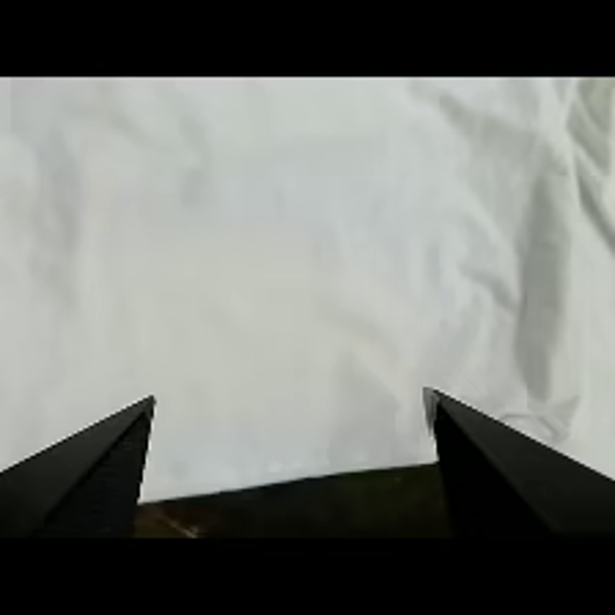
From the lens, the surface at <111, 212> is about 12 in away.
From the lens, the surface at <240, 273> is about 14 in away.
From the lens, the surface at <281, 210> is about 14 in away.
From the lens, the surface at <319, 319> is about 15 in away.
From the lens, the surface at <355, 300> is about 16 in away.
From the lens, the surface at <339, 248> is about 15 in away.
